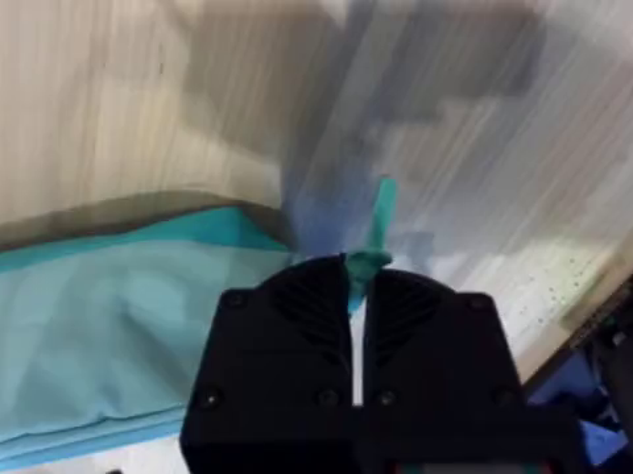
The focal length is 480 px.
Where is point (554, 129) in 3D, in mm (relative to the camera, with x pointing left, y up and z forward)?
(-93, 42, 181)

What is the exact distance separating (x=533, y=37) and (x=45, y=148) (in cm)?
20.5

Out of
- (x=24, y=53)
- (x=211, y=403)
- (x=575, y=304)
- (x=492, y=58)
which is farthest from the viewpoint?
(x=575, y=304)

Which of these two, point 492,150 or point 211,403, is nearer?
point 211,403

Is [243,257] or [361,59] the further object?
[243,257]

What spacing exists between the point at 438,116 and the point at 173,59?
10.5 cm

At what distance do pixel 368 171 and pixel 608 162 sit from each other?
0.097 meters

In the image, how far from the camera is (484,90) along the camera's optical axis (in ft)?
0.581

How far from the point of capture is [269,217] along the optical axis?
22.1 centimetres

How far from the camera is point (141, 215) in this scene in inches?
9.02

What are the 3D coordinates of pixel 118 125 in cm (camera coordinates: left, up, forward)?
(8.3, 4.7, 20.8)

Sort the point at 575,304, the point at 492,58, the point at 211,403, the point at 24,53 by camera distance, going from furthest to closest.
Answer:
1. the point at 575,304
2. the point at 24,53
3. the point at 492,58
4. the point at 211,403

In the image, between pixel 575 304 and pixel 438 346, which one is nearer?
pixel 438 346

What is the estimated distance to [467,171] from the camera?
7.72 inches

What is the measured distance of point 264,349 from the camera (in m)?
0.131

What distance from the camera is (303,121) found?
195 mm

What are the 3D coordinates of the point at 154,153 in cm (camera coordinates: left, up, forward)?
(6.9, 3.6, 21.3)

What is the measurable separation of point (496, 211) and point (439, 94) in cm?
5.8

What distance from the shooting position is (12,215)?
0.799ft

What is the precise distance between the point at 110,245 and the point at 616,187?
0.225m

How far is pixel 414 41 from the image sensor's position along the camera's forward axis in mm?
172

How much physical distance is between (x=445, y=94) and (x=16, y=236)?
0.708 ft

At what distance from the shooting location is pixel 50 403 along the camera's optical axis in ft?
0.661
